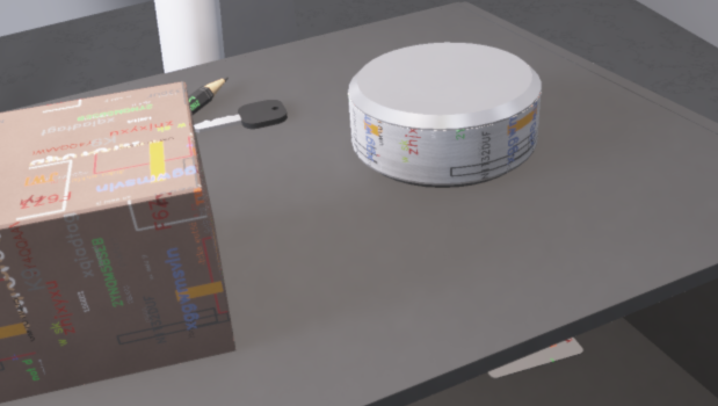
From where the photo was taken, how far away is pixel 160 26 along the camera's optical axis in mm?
493

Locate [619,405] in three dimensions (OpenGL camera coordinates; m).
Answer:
(0.128, -0.099, -0.367)

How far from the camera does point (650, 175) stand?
31.2 centimetres

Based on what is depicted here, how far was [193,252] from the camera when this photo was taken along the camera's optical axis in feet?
0.704

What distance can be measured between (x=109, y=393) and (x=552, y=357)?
0.810ft

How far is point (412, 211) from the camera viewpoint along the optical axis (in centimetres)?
30.1

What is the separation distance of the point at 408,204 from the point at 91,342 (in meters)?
0.140

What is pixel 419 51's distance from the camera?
0.351m

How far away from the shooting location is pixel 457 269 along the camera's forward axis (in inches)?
10.59

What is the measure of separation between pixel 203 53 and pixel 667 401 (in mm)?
352

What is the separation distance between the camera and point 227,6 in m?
2.007

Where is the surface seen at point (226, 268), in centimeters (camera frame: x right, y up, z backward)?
(-5.1, -2.5, -27.7)

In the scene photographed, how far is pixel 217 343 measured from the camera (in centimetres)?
23.6

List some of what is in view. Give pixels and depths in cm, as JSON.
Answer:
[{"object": "can", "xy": [444, 114], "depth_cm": 29.5}, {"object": "box", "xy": [29, 253], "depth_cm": 20.0}, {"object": "key", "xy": [249, 116], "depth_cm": 37.6}]
